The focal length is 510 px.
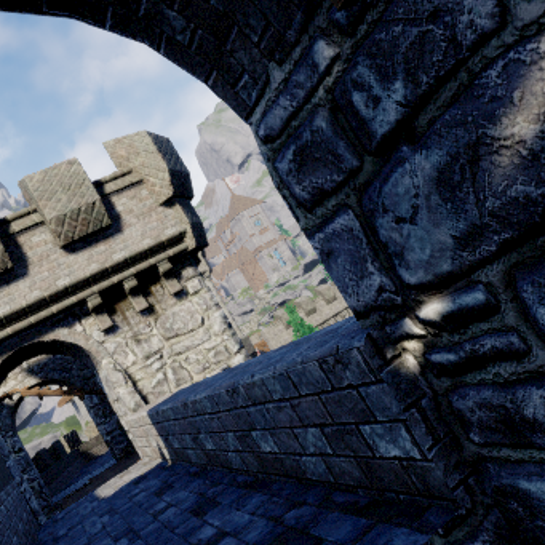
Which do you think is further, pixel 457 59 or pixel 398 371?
pixel 398 371

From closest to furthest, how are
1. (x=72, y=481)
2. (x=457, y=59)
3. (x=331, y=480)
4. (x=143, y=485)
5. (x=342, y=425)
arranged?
(x=457, y=59) < (x=342, y=425) < (x=331, y=480) < (x=143, y=485) < (x=72, y=481)

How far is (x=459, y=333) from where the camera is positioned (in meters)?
2.52

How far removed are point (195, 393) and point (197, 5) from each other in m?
4.29

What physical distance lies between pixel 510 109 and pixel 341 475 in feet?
8.90

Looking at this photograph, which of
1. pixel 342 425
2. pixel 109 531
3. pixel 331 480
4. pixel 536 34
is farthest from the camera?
pixel 109 531

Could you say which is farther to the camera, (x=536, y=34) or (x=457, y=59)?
(x=457, y=59)

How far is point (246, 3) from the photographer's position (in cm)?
259

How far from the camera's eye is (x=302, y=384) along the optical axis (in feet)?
11.7

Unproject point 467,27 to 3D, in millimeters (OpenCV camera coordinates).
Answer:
(640, -819, 1909)

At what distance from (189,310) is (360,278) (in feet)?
34.3

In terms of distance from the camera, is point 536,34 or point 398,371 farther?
point 398,371

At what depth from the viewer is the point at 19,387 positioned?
57.8ft

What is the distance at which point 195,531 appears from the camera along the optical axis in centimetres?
463

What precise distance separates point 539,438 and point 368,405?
2.88 ft

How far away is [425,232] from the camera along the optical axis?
95.2 inches

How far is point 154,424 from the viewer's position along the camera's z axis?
8573 millimetres

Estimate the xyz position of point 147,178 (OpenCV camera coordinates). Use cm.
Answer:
(-326, -238, 1298)

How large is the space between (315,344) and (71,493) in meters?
17.2

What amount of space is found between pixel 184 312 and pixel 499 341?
1105 centimetres

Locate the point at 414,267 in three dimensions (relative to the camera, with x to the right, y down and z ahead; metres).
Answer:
(0.65, -0.01, 2.56)

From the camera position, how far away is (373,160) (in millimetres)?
2475

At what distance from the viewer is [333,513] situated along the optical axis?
347 cm
